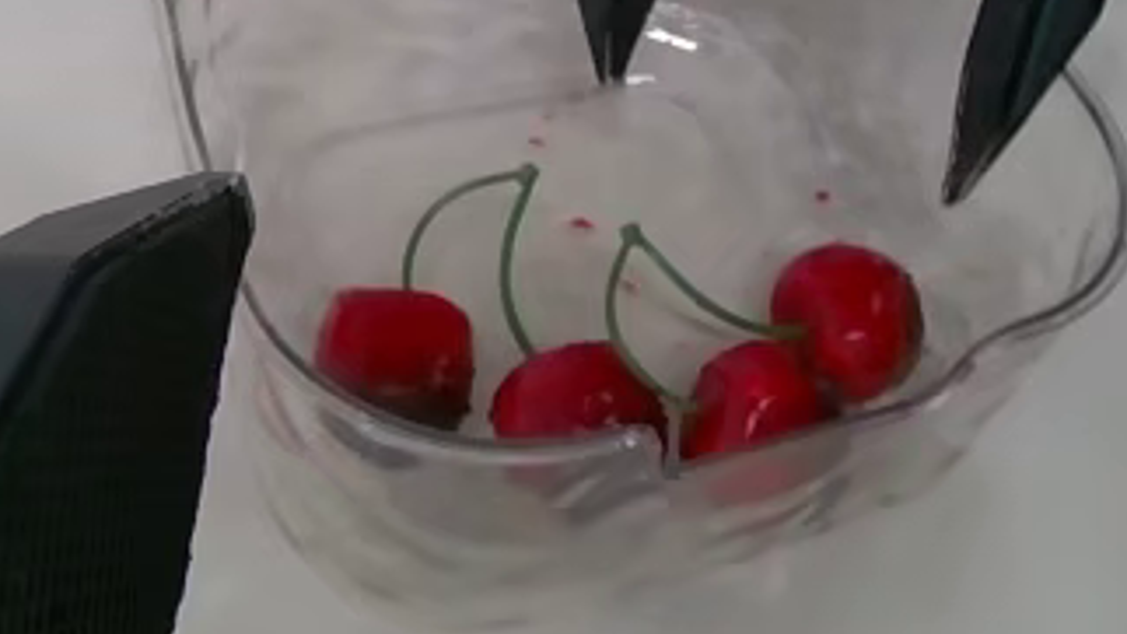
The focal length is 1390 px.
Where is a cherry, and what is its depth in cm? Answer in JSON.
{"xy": [852, 306], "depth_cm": 26.4}
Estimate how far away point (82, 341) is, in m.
0.071
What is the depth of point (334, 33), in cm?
32.0
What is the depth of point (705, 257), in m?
0.289
